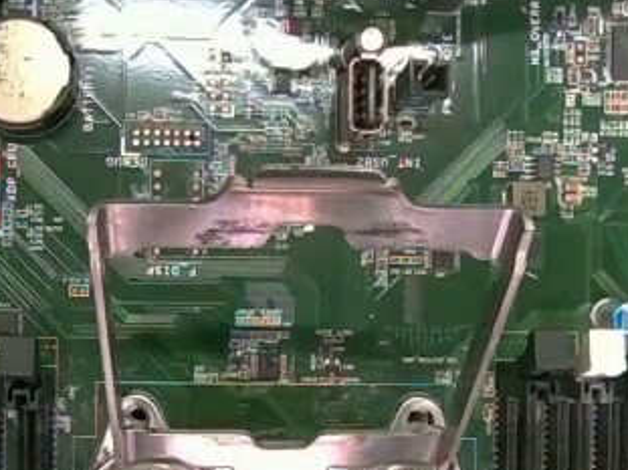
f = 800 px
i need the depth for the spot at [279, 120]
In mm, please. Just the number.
162
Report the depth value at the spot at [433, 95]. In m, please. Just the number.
0.159
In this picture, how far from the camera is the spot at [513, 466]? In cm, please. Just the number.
15.9
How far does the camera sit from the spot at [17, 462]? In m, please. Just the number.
0.146
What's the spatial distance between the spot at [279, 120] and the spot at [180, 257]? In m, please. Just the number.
0.034
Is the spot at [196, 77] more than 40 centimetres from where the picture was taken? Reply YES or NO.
NO
